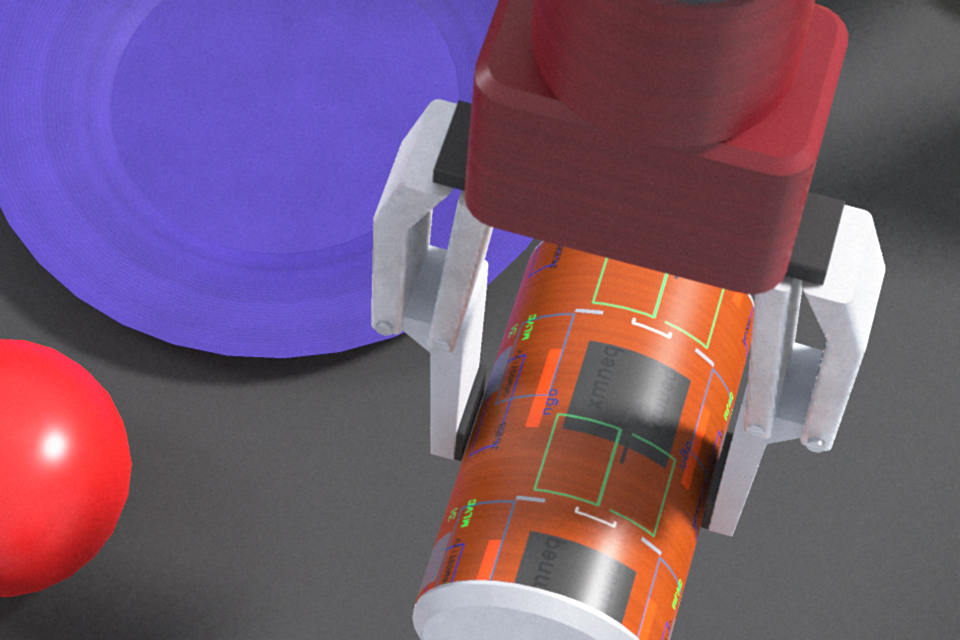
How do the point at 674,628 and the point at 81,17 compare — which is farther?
the point at 81,17

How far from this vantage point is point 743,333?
2.425ft

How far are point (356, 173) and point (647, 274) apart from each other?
0.265 metres

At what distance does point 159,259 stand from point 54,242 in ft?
0.121

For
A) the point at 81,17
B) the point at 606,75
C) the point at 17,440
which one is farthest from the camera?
the point at 81,17

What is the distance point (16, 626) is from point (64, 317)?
0.377 ft

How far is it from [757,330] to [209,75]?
407 millimetres

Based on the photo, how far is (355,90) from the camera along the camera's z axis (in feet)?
3.233

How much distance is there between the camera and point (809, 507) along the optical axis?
917mm

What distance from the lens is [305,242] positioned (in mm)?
958

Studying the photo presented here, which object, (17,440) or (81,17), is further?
(81,17)

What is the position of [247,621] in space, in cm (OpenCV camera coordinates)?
(-7.7, 10.0, 89.9)

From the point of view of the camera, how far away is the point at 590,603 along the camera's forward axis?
67.4cm

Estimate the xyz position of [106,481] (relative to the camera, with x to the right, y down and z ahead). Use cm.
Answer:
(-11.9, 5.2, 86.2)

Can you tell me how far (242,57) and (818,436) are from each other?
39.3cm

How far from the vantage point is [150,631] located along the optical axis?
2.944 feet

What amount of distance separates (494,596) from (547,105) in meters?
0.160

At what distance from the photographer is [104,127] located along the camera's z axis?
0.977 metres

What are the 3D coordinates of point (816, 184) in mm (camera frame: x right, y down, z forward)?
(121, -49, 973)

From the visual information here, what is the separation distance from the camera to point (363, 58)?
0.991 meters

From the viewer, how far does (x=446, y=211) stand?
958mm

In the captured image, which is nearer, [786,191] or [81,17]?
[786,191]

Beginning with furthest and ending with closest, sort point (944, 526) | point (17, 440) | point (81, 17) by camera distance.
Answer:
1. point (81, 17)
2. point (944, 526)
3. point (17, 440)
